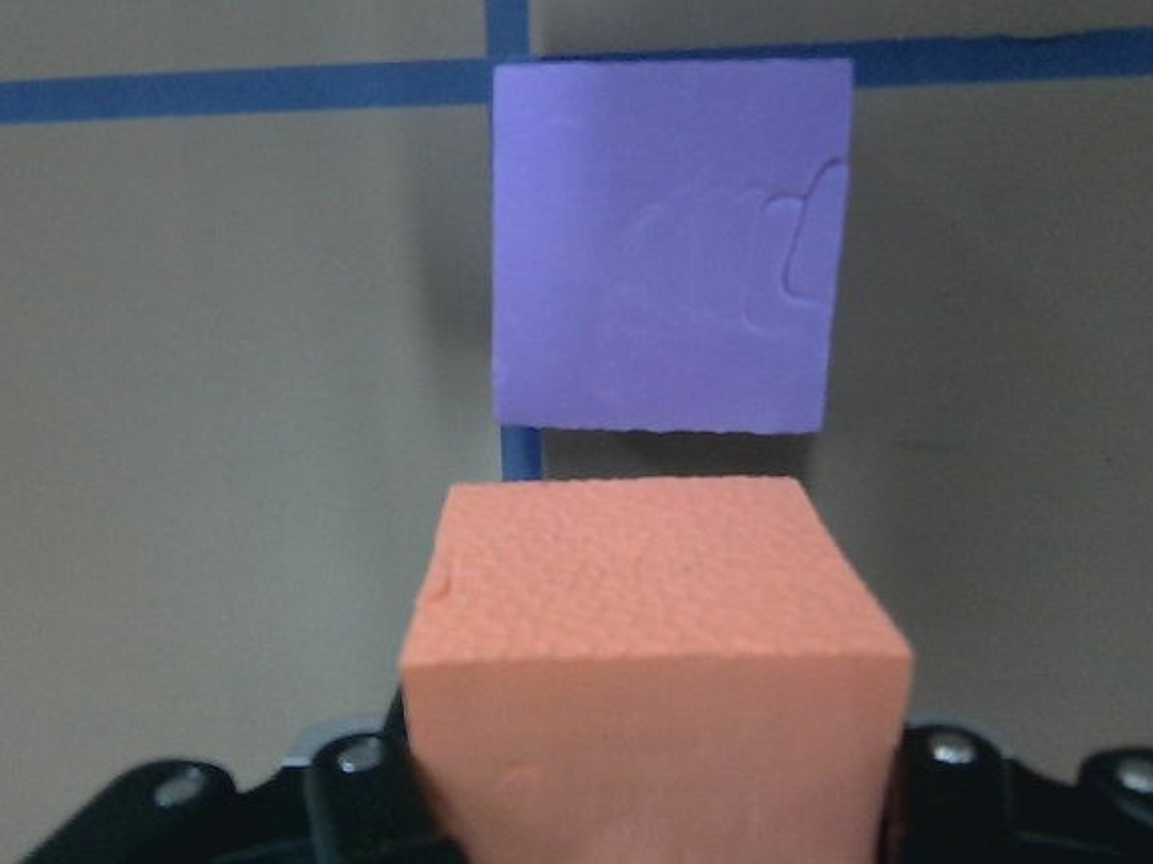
Prompt: Determine the physical width of the purple block @ (673, 190).
Response: Somewhere near 2.2 in.

Prompt: Determine whether the orange block @ (655, 677) or the purple block @ (673, 190) is closer to the camera.
Response: The orange block is closer to the camera.

